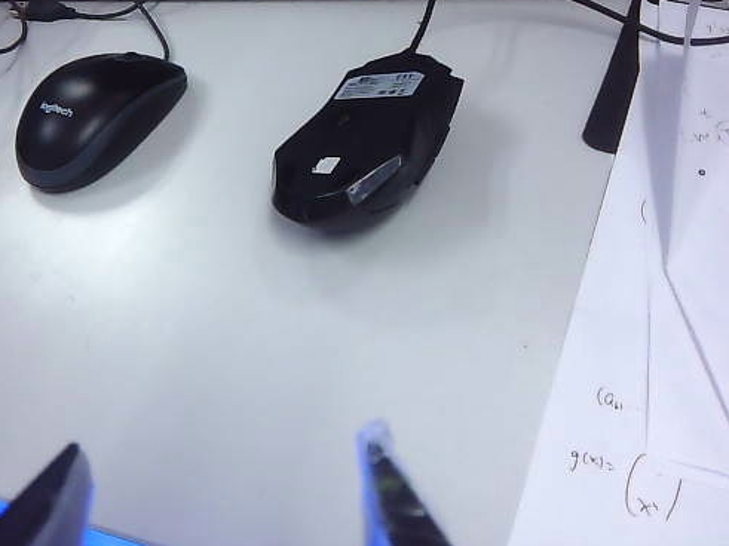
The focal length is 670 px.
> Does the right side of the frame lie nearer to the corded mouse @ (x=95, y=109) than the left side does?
no
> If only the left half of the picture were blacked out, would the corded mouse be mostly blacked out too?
yes
